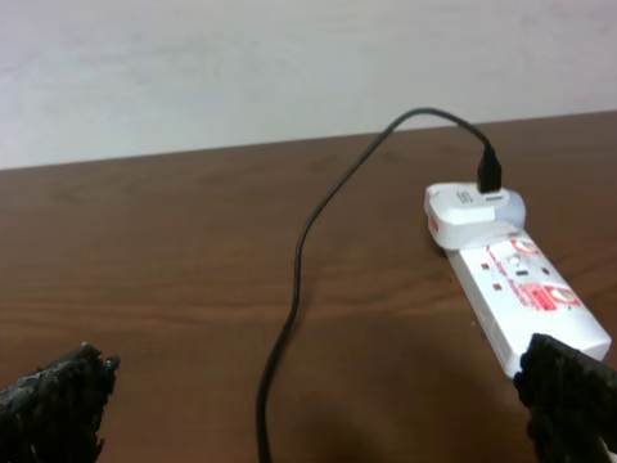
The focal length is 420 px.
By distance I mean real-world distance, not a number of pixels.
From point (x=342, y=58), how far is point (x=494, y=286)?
14.7 inches

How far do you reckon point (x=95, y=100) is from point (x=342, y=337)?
19.2 inches

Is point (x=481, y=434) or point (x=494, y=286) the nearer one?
point (x=481, y=434)

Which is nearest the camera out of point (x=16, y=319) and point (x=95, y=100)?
point (x=16, y=319)

